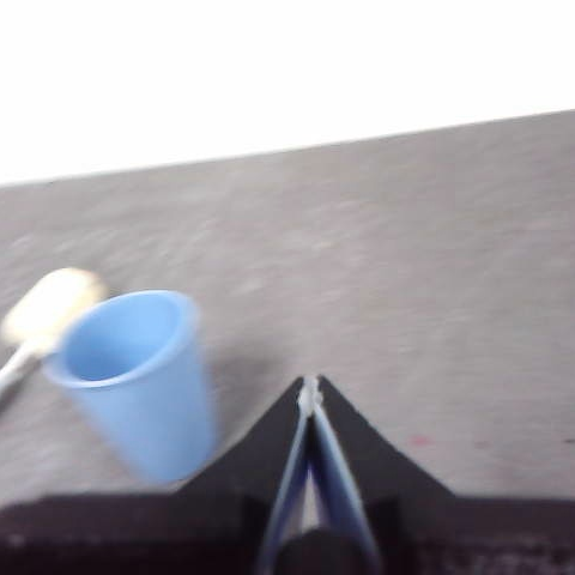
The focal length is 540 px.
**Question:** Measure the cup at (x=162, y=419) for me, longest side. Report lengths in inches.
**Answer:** Approximately 4.7 in.

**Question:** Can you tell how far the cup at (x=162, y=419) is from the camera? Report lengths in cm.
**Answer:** Roughly 30.8 cm from the viewpoint.

